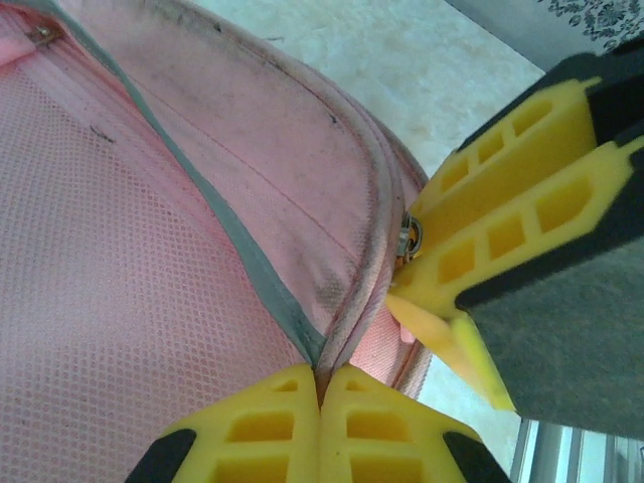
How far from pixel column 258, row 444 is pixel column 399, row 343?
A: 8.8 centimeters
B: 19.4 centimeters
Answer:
A
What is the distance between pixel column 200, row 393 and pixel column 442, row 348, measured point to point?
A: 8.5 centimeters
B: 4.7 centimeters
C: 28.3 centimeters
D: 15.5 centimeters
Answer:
A
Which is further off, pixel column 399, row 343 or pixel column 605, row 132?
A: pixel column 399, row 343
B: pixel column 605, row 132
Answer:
A
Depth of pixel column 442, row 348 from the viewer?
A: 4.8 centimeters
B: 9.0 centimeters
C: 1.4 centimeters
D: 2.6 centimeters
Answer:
B
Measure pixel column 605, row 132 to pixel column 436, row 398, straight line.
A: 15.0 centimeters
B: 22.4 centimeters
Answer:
B
